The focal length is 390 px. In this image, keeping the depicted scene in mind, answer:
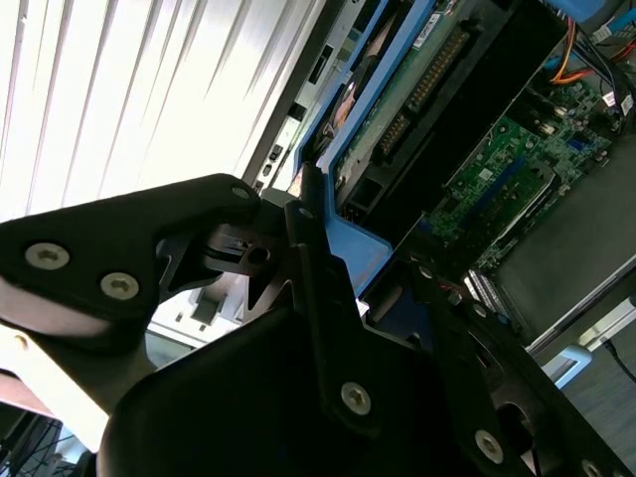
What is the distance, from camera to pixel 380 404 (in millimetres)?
66

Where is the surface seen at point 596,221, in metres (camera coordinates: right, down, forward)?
(0.298, -0.016, 0.414)

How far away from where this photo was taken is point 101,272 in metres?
0.069

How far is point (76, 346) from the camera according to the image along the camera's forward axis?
0.214ft

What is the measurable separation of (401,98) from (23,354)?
0.117m

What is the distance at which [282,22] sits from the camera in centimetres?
40.1

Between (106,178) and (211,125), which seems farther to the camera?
(106,178)

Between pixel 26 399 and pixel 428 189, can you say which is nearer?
pixel 26 399

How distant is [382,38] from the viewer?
184mm

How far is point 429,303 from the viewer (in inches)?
4.27

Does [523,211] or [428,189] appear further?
[523,211]

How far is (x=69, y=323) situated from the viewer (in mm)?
63

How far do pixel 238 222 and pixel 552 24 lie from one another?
10.1 centimetres

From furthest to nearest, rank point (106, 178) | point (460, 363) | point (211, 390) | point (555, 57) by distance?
1. point (106, 178)
2. point (555, 57)
3. point (460, 363)
4. point (211, 390)

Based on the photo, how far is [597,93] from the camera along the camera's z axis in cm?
41.4

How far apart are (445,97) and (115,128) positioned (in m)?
0.448

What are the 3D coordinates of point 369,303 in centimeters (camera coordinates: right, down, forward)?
(1.7, 2.3, 13.1)

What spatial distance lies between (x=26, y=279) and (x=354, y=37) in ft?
0.846

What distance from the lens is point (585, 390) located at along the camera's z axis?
6.600 feet

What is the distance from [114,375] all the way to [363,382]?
0.138 ft

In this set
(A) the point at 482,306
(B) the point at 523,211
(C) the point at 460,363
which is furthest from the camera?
(B) the point at 523,211

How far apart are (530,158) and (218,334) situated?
50.7 cm

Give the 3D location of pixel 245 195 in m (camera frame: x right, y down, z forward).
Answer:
(-0.020, -0.011, 0.109)
